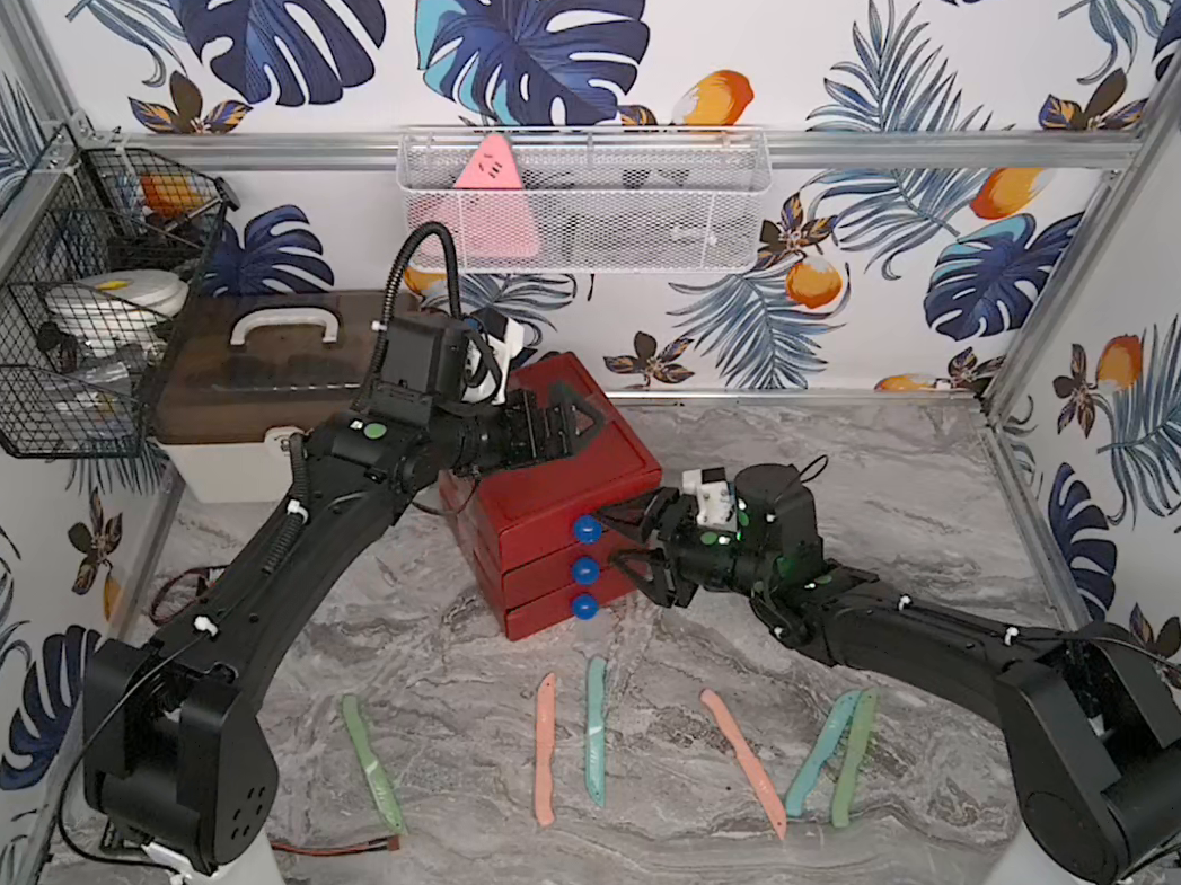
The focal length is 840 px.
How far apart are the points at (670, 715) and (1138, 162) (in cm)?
81.2
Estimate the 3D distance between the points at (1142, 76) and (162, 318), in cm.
105.2
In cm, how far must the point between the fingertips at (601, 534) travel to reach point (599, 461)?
7.6
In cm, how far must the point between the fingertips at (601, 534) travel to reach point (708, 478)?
12.8
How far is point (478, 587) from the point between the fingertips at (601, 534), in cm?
22.1
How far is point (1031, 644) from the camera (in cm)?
53.2
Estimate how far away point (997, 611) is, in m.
1.013
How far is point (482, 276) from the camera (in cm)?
112.6
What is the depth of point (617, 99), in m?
0.929
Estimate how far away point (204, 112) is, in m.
0.935
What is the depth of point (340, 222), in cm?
104.9
